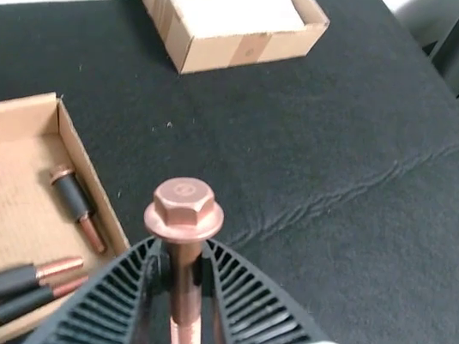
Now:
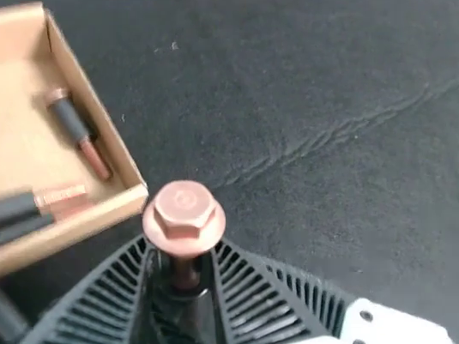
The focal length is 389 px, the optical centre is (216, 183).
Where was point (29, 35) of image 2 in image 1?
[40, 120]
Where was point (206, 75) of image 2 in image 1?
[196, 152]
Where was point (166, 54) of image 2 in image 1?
[161, 133]
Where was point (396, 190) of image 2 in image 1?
[365, 261]
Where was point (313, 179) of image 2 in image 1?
[290, 251]
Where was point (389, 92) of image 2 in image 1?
[360, 169]
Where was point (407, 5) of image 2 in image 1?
[379, 88]
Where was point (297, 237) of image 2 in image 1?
hidden
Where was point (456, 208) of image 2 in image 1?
[420, 280]
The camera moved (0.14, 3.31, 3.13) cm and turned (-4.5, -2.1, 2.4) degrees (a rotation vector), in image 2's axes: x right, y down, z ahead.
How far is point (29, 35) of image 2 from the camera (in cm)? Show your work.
In image 1: (40, 120)
Lens distortion: small
With the camera's turn undone = (40, 120) rotated by (4.5, 2.1, -2.4) degrees = (51, 97)
Parallax in y = 97 - 35 = 62 px
Pixels from centre = 97 - 183 = -86 px
Depth = (focal length * move down - pixels from centre * move ahead) / parallax = (389 * 3.31 - (-86) * 3.13) / 62 = (1287.59 - (-269.18)) / 62 = 1556.77 / 62 = 25.1 cm
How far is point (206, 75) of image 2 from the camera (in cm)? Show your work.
In image 1: (196, 152)
Lens distortion: small
With the camera's turn undone = (196, 152) rotated by (4.5, 2.1, -2.4) degrees = (208, 122)
Parallax in y = 122 - 75 = 47 px
Pixels from centre = 122 - 183 = -61 px
Depth = (focal length * move down - pixels from centre * move ahead) / parallax = (389 * 3.31 - (-61) * 3.13) / 47 = (1287.59 - (-190.93)) / 47 = 1478.52 / 47 = 31.5 cm
